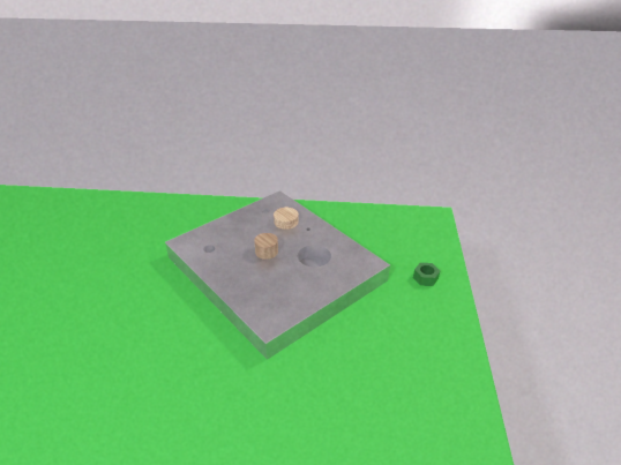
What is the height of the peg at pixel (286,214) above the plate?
0.5 inches
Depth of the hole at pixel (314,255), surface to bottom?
0.7 inches
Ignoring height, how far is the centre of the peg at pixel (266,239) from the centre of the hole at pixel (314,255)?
2.2 inches
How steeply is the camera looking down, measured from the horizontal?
38 deg
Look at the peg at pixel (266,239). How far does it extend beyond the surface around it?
0.7 inches
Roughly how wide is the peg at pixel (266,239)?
1.1 inches
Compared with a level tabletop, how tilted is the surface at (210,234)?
0 deg
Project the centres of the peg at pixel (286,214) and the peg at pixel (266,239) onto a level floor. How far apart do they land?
2.4 inches
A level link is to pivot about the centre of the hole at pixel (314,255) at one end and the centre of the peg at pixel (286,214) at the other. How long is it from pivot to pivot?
2.9 inches
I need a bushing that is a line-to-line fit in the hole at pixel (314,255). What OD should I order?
1.5 inches
